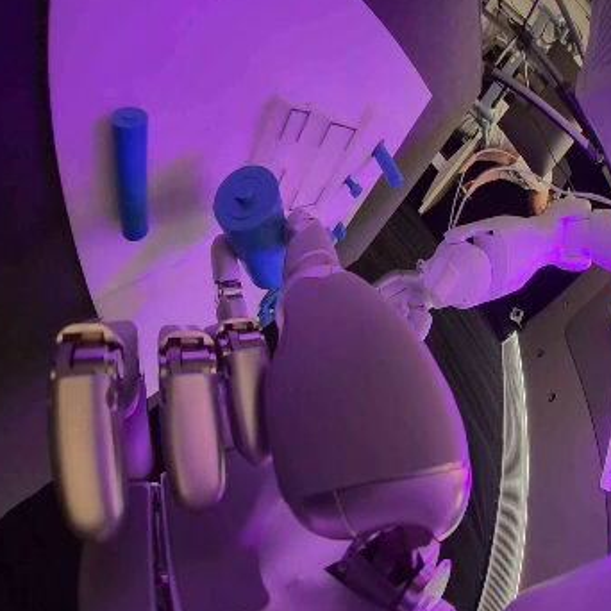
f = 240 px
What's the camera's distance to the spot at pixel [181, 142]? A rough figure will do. Around 9 centimetres.
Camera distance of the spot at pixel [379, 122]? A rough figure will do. Roughly 21 centimetres.
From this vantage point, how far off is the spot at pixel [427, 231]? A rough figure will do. Looks like 216 centimetres.
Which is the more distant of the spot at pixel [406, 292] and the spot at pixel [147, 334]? The spot at pixel [406, 292], it's more distant.
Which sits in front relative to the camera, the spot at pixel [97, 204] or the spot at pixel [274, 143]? The spot at pixel [97, 204] is closer.
